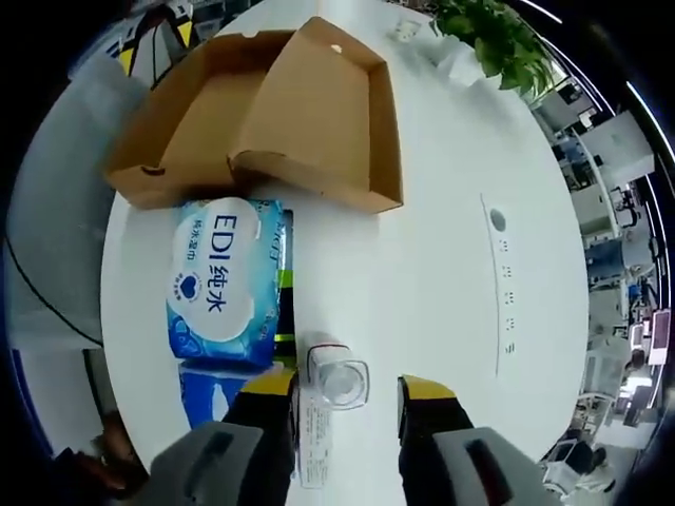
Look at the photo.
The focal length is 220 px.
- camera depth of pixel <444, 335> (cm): 24.8
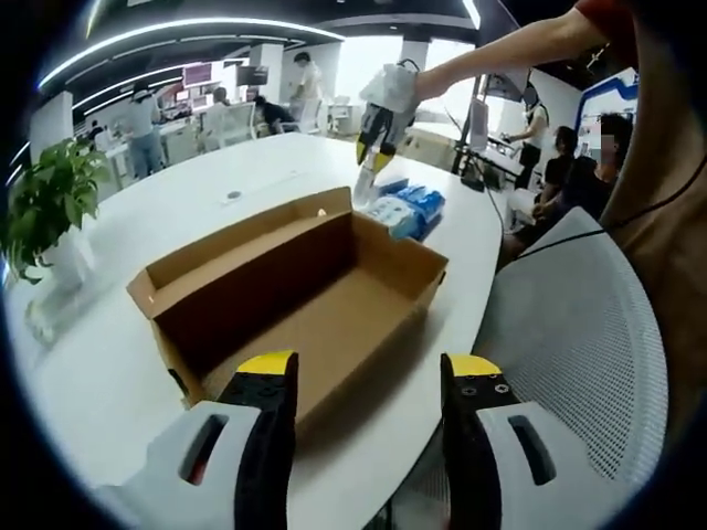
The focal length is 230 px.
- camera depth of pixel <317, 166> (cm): 72.3
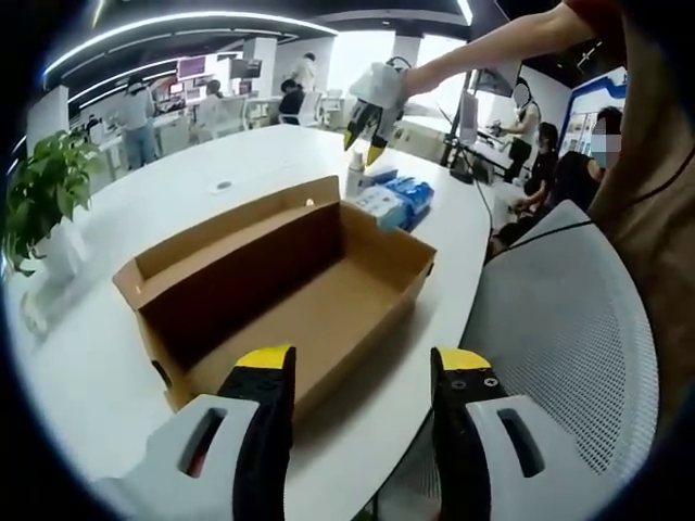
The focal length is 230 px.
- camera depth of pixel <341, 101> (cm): 410.3
